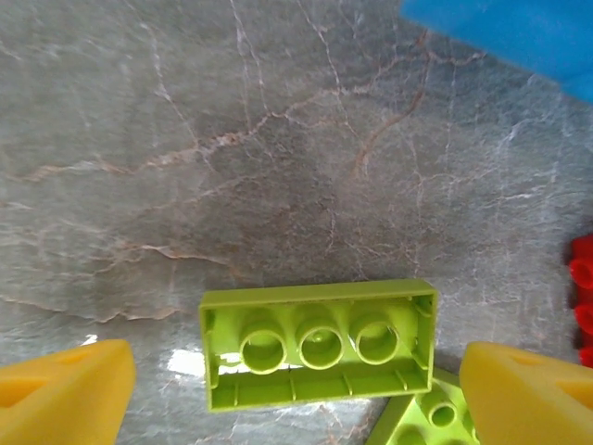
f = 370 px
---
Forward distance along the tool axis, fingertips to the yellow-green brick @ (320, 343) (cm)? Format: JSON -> {"answer_cm": 1.0}
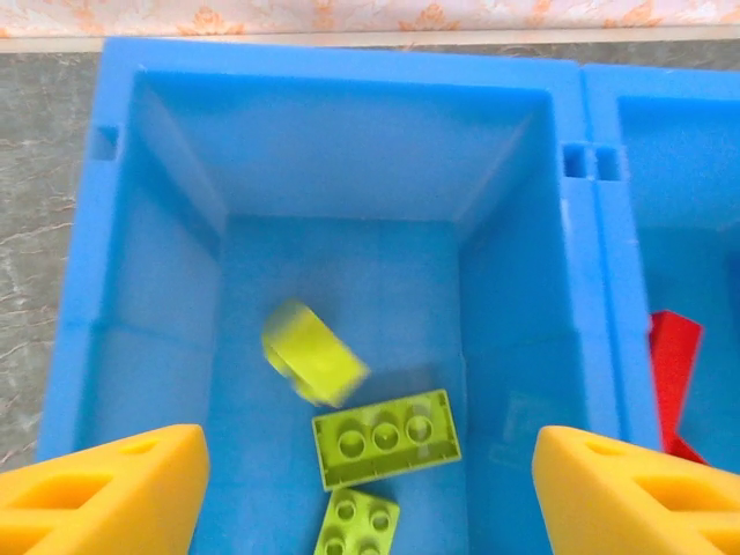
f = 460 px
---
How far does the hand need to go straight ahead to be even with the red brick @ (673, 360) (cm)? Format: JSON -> {"answer_cm": 10.2}
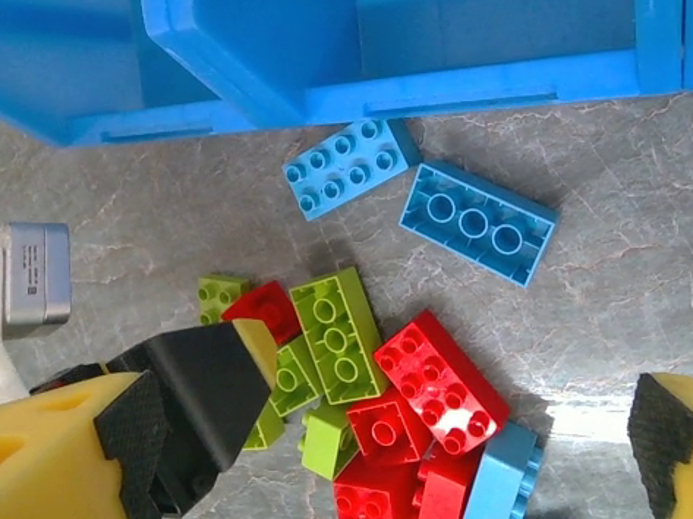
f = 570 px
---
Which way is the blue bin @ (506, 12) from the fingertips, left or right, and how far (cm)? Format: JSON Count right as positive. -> {"right_cm": 4.9}
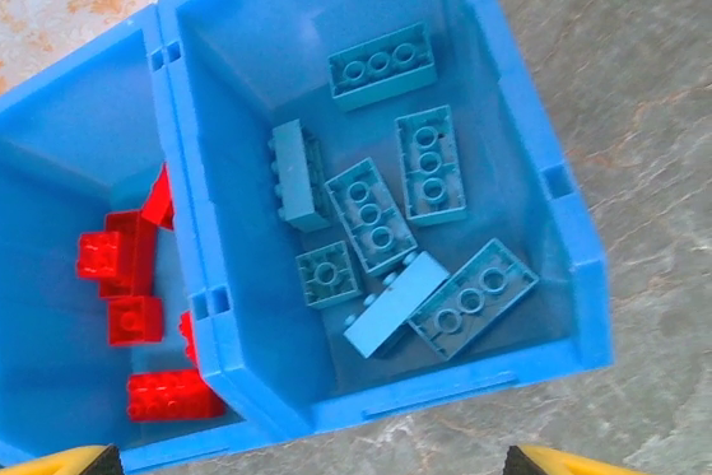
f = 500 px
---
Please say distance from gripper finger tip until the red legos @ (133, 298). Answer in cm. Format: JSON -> {"answer_cm": 27.8}
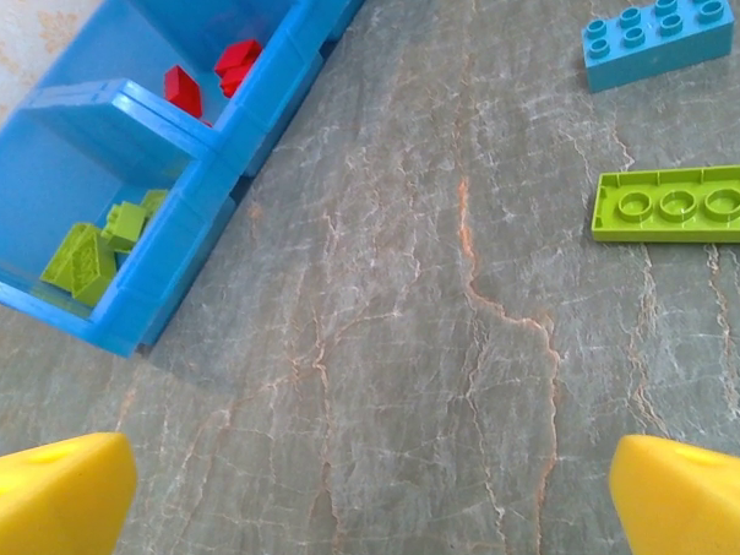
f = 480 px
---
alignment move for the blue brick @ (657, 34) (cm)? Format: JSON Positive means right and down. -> {"right_cm": 14.2, "down_cm": -7.8}
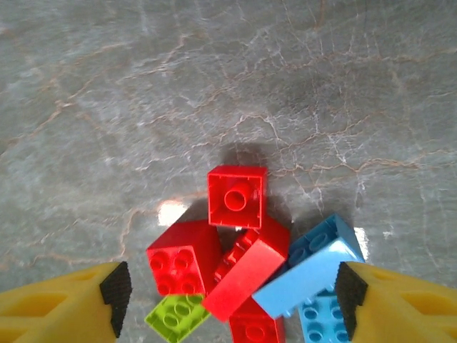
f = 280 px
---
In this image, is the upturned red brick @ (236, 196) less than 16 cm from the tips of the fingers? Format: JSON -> {"answer": true}
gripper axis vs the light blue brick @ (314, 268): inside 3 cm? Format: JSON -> {"answer": false}
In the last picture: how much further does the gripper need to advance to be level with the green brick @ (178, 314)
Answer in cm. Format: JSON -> {"answer_cm": 6.8}
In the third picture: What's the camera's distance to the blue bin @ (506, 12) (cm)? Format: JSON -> {"answer_cm": 25.0}
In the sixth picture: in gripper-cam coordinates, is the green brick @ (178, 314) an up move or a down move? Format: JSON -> {"answer": "down"}
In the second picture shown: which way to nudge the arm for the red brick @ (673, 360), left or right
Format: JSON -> {"answer": "right"}
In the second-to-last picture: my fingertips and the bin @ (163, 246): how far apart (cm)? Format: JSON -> {"answer_cm": 27.4}
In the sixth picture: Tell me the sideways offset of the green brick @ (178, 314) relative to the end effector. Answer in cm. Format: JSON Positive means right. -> {"right_cm": -3.9}
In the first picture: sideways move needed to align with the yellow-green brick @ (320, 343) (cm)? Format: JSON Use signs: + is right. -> {"right_cm": 0.7}
